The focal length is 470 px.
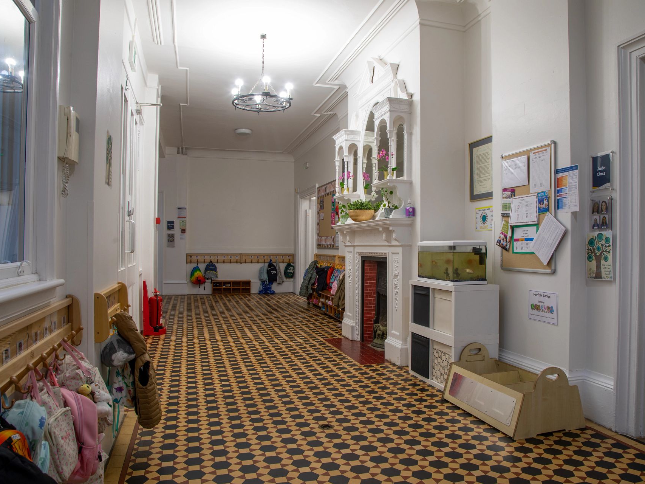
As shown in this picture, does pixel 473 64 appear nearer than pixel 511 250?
No

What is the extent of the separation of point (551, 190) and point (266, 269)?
8619 millimetres

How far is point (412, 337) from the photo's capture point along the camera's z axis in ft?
14.0

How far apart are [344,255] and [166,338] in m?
3.15

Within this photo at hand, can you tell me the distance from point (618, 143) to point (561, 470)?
6.41ft

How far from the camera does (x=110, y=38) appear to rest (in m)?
2.80

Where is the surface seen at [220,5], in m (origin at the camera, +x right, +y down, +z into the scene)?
(-1.01, -2.36, 4.75)

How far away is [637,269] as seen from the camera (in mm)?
2797

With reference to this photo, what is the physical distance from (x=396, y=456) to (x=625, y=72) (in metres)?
2.71

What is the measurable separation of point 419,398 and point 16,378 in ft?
9.25

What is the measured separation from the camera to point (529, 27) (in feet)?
11.4

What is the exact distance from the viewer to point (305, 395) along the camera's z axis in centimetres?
372

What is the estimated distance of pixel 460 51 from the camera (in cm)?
462

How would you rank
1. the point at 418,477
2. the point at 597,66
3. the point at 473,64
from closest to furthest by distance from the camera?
the point at 418,477
the point at 597,66
the point at 473,64

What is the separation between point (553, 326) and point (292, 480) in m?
2.07

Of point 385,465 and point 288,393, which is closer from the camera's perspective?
point 385,465

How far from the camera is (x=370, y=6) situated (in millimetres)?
4718

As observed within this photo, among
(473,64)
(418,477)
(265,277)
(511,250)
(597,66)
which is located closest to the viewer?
(418,477)

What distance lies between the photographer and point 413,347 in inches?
167

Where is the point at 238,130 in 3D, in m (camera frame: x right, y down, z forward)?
(-1.65, -2.21, 9.39)

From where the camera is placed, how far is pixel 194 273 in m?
10.9

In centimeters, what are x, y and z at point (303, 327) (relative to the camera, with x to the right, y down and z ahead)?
(-27, 120, 668)

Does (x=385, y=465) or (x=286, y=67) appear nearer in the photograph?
(x=385, y=465)
